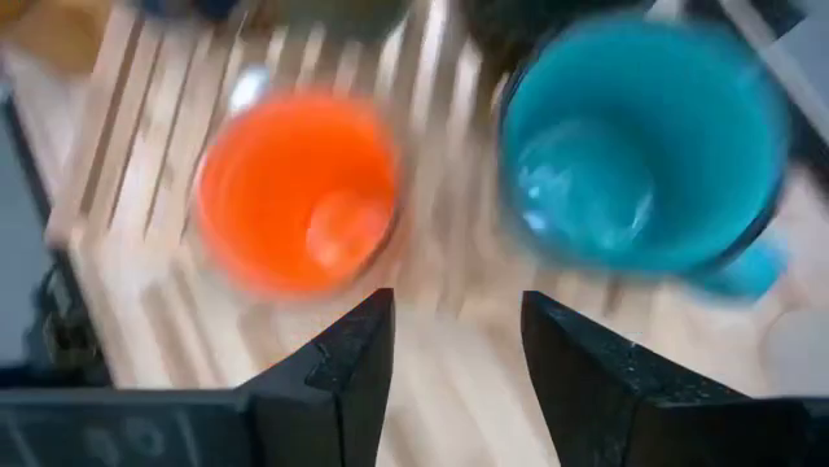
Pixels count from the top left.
Tell me how to nudge the arm so it's aiming right at the blue mug near (645, 116).
Options: 11.0 cm left, then 3.7 cm down | 11.0 cm left, then 3.7 cm up | 11.0 cm right, then 3.7 cm down | 11.0 cm right, then 3.7 cm up
11.0 cm right, then 3.7 cm up
Report the distance the blue mug near (645, 116) lies ahead of the fingertips along the gripper's heading.
Options: 13.2 cm | 8.5 cm
13.2 cm
